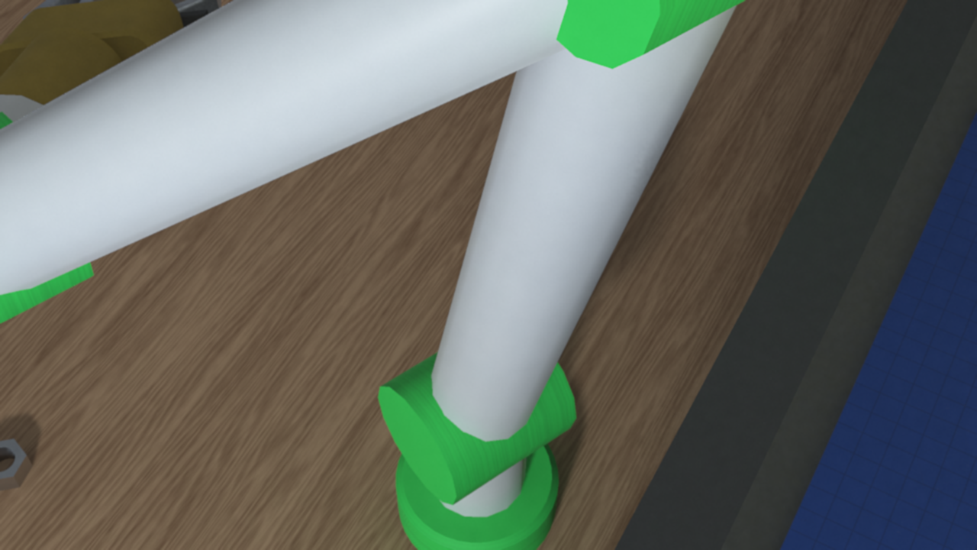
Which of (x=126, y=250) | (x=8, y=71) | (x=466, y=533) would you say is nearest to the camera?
(x=8, y=71)

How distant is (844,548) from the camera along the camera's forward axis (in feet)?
4.827

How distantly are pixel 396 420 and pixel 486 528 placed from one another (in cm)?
8.9

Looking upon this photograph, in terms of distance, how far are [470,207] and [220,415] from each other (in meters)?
0.226

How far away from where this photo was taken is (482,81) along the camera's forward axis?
35.9 centimetres

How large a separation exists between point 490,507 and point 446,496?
0.054m

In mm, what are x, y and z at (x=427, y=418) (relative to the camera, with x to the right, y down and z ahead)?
(-29, 69, 623)

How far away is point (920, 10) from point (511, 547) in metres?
0.410

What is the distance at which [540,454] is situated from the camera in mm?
731

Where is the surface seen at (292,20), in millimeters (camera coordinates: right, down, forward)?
(-54, -71, 356)

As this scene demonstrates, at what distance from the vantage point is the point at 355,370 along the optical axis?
2.647 ft

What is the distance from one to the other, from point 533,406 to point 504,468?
0.174 ft

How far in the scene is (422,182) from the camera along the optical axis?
0.902 meters

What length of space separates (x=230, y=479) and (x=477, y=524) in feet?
0.516

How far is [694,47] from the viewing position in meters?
0.349

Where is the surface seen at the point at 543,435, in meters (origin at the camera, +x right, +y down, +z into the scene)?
(0.028, 0.081, 0.654)

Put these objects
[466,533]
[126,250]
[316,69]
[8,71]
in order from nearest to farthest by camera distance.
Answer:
[316,69] < [8,71] < [466,533] < [126,250]

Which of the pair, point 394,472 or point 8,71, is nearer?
point 8,71

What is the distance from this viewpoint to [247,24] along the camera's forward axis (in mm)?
366

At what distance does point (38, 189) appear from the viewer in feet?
1.351

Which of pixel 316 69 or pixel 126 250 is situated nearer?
pixel 316 69

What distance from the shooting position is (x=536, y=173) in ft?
1.364
